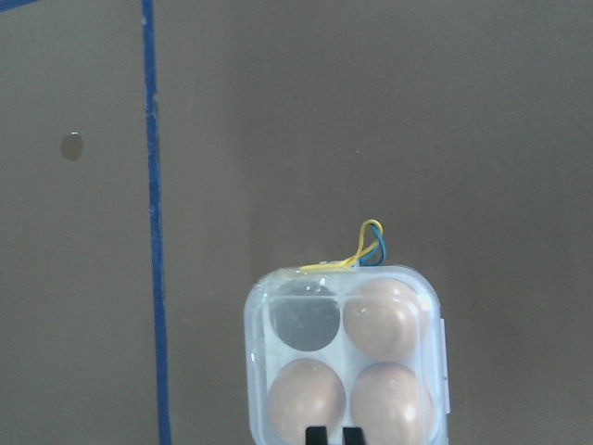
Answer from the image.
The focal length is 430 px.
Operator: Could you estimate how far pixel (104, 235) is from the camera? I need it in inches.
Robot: The depth is 13.4 in.
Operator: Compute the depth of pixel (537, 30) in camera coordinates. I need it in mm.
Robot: Maybe 243 mm.
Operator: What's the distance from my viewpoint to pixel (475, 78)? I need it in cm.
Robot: Somewhere near 25.4 cm.
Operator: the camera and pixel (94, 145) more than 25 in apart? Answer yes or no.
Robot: no
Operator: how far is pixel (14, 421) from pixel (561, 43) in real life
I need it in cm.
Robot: About 50.3 cm.
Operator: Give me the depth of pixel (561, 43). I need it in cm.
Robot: Pixel (561, 43) sits about 23.9 cm away.
